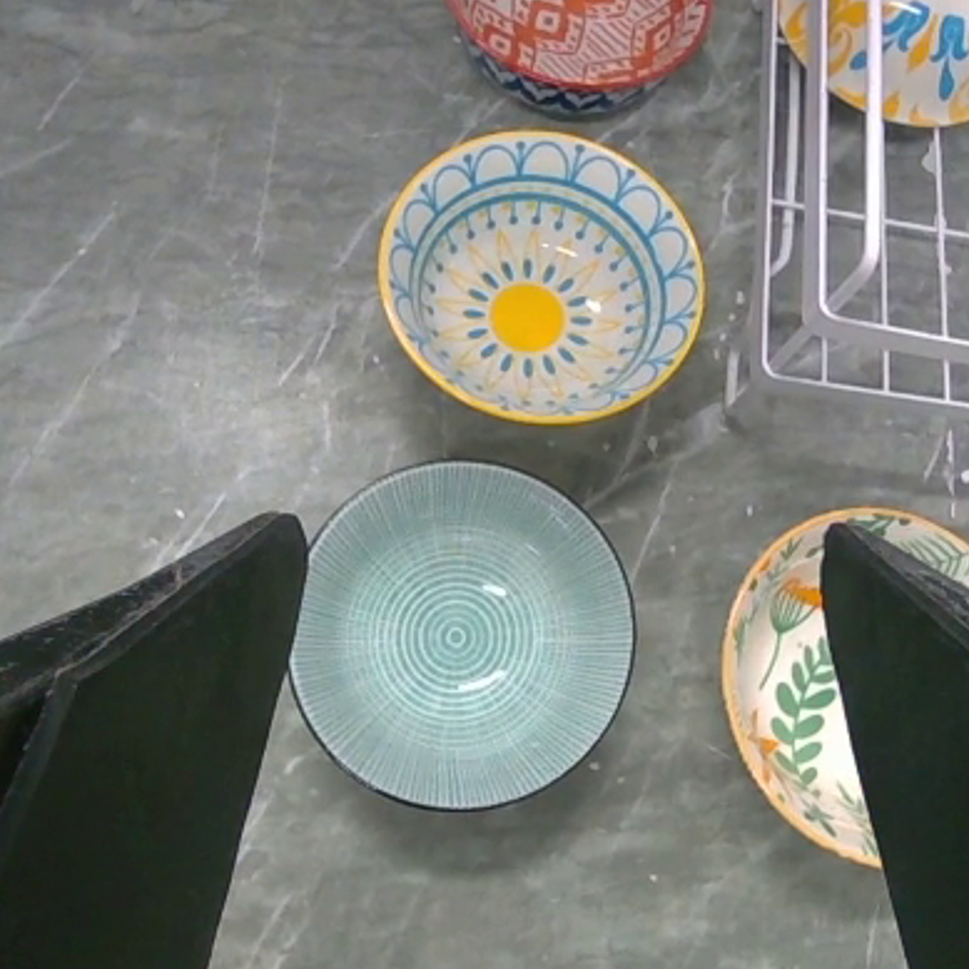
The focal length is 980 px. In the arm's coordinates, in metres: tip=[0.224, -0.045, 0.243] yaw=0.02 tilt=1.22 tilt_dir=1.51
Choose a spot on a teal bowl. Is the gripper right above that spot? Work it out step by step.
Teal bowl: at (462, 631)
Where the gripper would land: (464, 672)
Error right in the image ≈ -0.002 m
Error up in the image ≈ 0.015 m
Image right, in the arm's axes = (cos(yaw), sin(yaw)) = (cos(0.02), sin(0.02)) = (1.000, 0.020)
Image up, in the arm's axes = (-sin(yaw), cos(yaw)) = (-0.020, 1.000)
Move = error right × image right + error up × image up = -0.002 × (1.000, 0.020) + 0.015 × (-0.020, 1.000) = (-0.002, 0.015) m
New position = tip + move = (0.224, -0.045) + (-0.002, 0.015) = (0.222, -0.030) m
Distance to move = √((-0.002)² + 0.015²) = 0.015 m
Lined up (within 0.02 m)? 0.015 < 0.02, so yes
